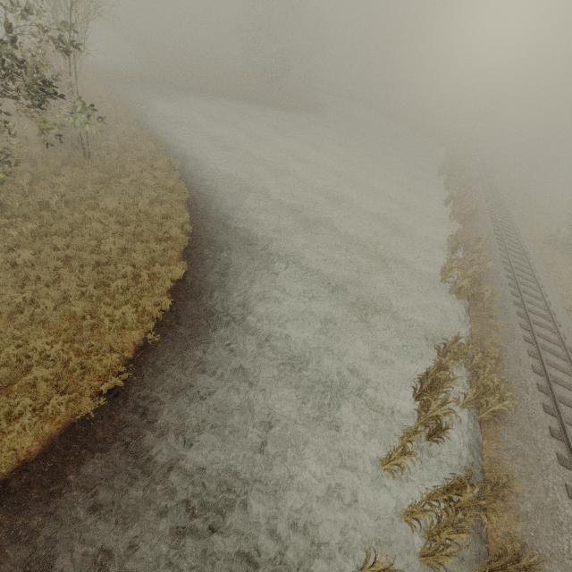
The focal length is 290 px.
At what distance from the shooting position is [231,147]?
24078 mm

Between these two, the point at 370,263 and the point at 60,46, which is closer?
the point at 60,46

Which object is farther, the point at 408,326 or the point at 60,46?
the point at 408,326

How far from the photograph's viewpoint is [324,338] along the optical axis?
38.0ft

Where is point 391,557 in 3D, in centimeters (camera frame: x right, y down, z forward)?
(259, 669, 706)

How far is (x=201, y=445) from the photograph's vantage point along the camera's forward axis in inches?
301

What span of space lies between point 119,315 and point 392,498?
386 inches

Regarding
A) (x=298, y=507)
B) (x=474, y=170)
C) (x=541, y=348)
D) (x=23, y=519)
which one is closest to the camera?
(x=23, y=519)

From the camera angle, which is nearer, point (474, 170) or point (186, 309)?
point (186, 309)

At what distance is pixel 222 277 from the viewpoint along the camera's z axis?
40.7 ft

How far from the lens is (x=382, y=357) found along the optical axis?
11.7 m

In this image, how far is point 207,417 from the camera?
8180 millimetres

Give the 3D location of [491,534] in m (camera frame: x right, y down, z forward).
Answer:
(5.59, 6.76, 7.80)

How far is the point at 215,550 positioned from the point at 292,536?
1798mm

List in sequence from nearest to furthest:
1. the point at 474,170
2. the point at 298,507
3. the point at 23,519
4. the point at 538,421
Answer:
the point at 23,519 → the point at 298,507 → the point at 538,421 → the point at 474,170

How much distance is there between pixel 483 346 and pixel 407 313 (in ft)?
11.4

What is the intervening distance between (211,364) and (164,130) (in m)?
21.2

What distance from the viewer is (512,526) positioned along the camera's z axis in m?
7.81

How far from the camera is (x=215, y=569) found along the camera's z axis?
6.10 m
